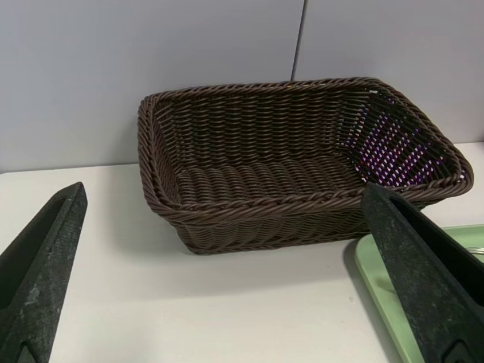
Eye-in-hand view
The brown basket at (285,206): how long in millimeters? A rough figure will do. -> 300 mm
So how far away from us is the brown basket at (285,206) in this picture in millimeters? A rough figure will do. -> 300 mm
